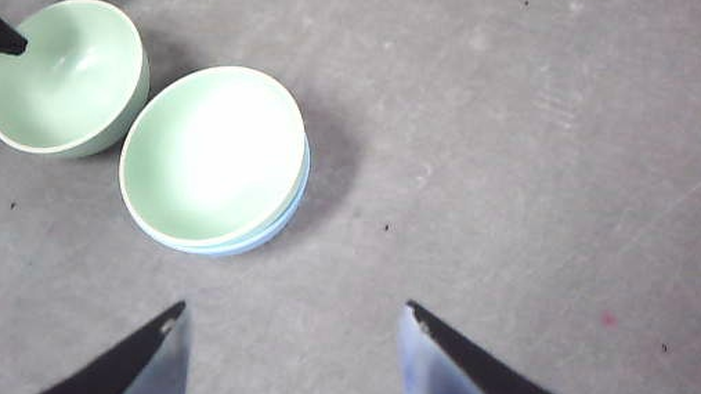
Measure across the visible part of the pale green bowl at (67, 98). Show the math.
Actual span: about 13.7 cm
Edges: (17, 148), (124, 14)
Span in pixels = sqrt((124 - 17)^2 + (148 - 14)^2) = 171 px
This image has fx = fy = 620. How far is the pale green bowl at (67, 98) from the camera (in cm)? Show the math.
Depth = focal length * actual span / span in pixels = 620 * 13.7 / 171 = 49.7 cm
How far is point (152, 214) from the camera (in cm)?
43.7
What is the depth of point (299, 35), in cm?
54.9
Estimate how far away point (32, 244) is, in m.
0.492
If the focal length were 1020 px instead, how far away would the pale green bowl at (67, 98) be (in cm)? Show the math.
Depth = focal length * actual span / span in pixels = 1020 * 13.7 / 171 = 81.7 cm
